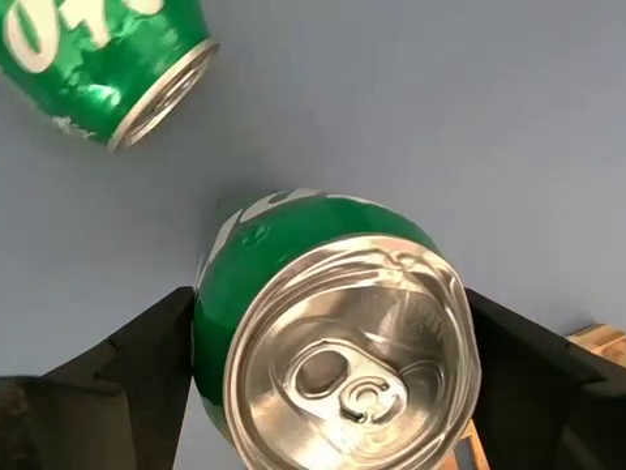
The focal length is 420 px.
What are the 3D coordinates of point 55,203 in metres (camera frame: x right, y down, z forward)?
(-0.101, -0.012, 0.157)

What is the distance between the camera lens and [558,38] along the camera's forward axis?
0.720 ft

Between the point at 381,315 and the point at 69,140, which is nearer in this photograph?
the point at 381,315

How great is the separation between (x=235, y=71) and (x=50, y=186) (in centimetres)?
8.7

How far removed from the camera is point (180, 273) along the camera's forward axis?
0.18 m

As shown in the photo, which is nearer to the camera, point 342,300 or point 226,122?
point 342,300

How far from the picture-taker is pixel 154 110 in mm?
118

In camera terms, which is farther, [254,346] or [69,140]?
[69,140]

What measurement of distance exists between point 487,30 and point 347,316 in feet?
0.61

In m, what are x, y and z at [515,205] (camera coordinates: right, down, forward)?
(0.107, -0.015, 0.232)

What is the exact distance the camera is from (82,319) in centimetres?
16.9

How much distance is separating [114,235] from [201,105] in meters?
0.06

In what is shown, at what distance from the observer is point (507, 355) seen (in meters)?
0.08

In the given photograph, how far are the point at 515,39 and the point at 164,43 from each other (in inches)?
7.10

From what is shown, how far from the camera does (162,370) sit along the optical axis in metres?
0.07

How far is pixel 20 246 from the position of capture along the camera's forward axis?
0.15 metres

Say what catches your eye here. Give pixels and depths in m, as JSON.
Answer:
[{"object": "green can", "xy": [331, 341], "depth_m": 0.078}]

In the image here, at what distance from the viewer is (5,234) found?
153mm
